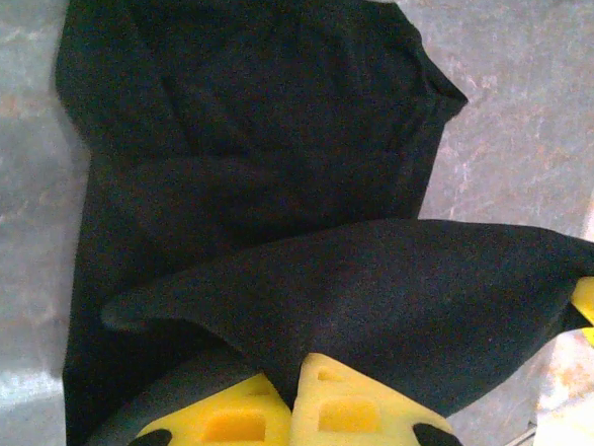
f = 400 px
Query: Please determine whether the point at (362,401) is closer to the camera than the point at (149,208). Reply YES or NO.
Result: YES
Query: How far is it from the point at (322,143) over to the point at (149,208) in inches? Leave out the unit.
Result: 4.8
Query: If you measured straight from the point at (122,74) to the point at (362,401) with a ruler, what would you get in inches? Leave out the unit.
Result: 7.2
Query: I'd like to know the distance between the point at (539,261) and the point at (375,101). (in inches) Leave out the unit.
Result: 6.0
